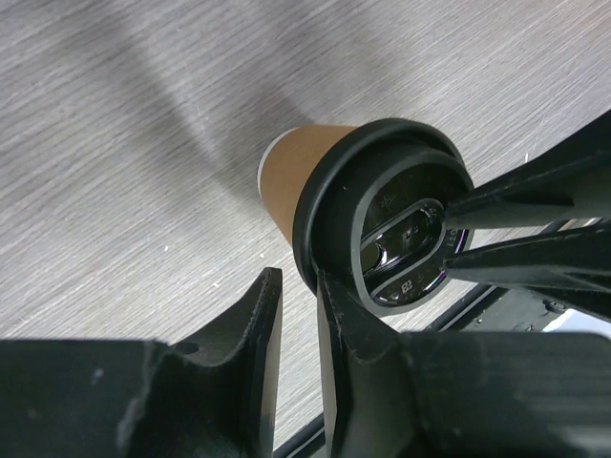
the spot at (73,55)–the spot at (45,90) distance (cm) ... 2
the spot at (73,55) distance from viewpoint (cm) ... 17
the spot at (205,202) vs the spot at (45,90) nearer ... spot at (45,90)
